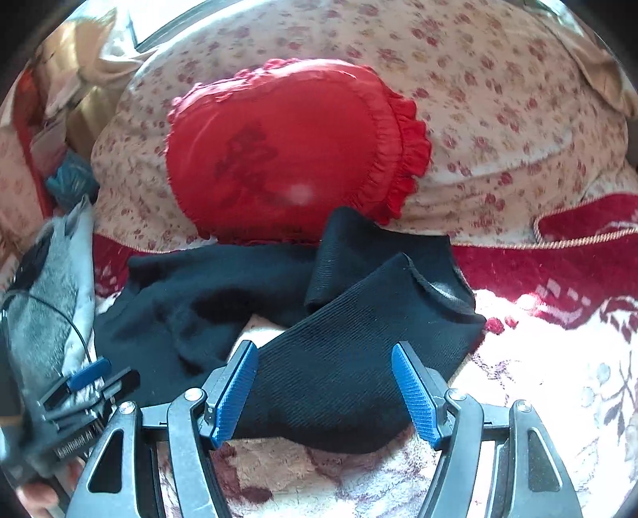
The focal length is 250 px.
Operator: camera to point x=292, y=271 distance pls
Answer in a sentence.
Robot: Point x=292, y=271 sits about 256 millimetres away.
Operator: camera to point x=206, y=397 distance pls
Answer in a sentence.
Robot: Point x=206, y=397 sits about 73 millimetres away.
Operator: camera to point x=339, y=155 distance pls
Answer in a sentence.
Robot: Point x=339, y=155 sits about 277 millimetres away.
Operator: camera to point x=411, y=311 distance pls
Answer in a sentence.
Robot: Point x=411, y=311 sits about 193 millimetres away.
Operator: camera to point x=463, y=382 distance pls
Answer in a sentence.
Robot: Point x=463, y=382 sits about 163 millimetres away.
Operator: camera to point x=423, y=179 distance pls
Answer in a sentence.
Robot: Point x=423, y=179 sits about 336 millimetres away.
